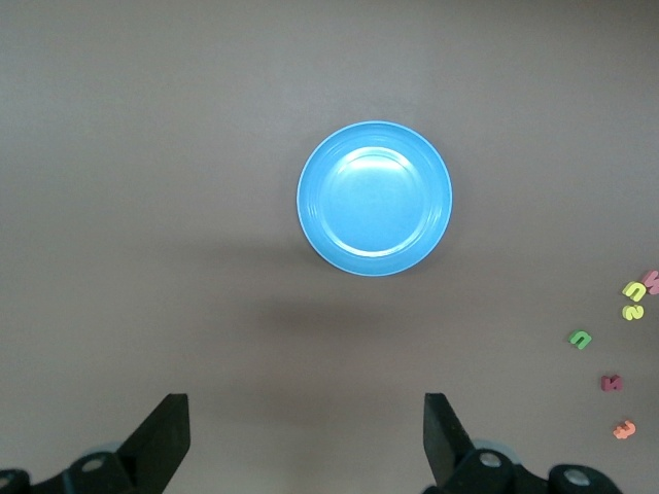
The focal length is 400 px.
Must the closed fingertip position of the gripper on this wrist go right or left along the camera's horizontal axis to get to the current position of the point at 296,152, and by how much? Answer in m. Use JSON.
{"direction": "left", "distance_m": 0.038}

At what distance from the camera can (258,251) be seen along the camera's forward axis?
548mm

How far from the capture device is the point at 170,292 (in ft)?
1.84

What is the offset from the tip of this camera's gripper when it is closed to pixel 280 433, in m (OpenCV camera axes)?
(-0.069, 0.214, 0.437)

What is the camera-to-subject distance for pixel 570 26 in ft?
1.61

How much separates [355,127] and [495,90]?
187 millimetres

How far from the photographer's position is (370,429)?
1.966ft

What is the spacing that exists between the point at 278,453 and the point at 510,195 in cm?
50.7

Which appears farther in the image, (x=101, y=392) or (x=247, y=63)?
(x=101, y=392)

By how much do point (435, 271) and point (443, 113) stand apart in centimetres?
20.9

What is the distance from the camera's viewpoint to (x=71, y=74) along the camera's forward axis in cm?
50.6

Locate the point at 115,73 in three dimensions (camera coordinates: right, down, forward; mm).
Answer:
(-277, -228, 505)

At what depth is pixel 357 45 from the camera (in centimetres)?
49.8

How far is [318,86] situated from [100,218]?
343 mm

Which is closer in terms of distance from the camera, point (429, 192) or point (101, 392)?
point (429, 192)

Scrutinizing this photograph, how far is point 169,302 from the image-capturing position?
56.2cm

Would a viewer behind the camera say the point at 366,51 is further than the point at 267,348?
No

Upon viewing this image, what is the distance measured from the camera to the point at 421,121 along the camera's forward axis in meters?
0.52

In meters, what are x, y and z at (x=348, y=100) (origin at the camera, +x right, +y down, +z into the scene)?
(0.020, -0.194, 0.511)

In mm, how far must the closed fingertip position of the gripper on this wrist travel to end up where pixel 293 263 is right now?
392

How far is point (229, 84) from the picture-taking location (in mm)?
507

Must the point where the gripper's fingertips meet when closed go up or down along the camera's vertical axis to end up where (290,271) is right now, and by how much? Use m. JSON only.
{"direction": "up", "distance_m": 0.035}

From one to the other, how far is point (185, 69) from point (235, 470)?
0.58 meters

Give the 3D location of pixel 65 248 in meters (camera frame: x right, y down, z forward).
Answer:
(-0.371, -0.004, 0.548)

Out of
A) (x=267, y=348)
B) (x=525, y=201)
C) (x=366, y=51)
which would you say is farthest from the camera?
(x=267, y=348)

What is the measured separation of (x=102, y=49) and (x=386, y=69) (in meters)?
0.36

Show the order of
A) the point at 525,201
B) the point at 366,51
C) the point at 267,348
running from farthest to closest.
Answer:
the point at 267,348, the point at 525,201, the point at 366,51
